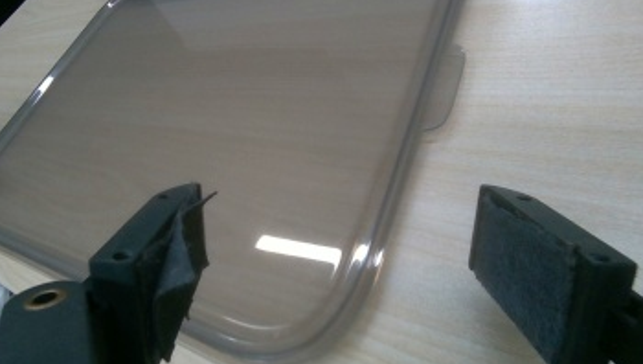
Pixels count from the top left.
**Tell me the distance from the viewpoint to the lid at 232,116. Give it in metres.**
0.206

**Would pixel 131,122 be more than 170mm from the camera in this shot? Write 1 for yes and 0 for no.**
1

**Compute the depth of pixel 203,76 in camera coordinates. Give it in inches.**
9.2

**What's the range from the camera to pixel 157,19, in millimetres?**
295

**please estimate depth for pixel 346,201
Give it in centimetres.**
15.6

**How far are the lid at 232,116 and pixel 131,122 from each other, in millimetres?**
77

